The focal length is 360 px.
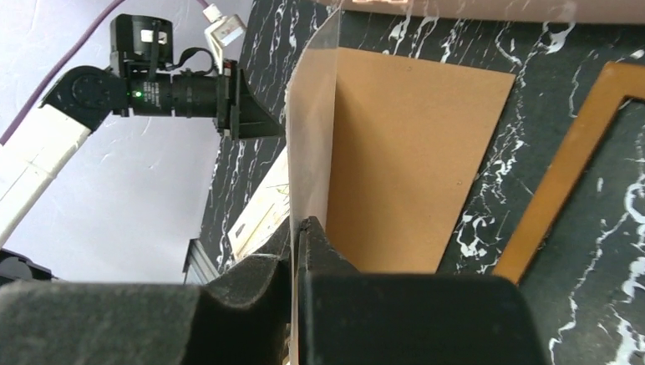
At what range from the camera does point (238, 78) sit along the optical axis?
1.513 ft

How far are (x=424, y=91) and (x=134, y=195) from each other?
60.8 cm

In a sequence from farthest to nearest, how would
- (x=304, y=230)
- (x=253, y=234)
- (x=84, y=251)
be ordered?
(x=84, y=251), (x=253, y=234), (x=304, y=230)

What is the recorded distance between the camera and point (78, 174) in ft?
2.134

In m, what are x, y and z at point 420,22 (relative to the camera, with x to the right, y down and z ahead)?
(0.108, -0.176, 0.399)

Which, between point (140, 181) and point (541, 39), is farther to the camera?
point (140, 181)

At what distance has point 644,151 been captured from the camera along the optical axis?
0.252m

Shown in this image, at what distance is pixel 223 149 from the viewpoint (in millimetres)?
756

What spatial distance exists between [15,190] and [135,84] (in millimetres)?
172

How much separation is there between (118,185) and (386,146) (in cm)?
54.9

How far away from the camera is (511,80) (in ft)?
1.047

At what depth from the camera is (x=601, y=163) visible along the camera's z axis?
270 mm

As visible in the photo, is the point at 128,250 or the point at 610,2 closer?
the point at 610,2

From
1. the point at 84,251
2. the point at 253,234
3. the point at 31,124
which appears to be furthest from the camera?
the point at 84,251

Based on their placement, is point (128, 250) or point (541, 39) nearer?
point (541, 39)

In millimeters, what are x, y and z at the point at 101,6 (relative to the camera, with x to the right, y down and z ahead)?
(-358, -286, 574)

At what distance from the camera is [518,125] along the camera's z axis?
0.316 meters

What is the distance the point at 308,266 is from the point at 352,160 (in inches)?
14.90

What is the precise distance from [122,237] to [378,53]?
0.633m

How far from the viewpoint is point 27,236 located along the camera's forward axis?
64.1 centimetres

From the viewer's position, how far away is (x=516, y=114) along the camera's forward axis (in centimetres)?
31.8

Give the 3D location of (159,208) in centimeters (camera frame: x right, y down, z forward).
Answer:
(-34.8, 5.5, 76.5)

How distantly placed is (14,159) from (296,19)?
425 millimetres
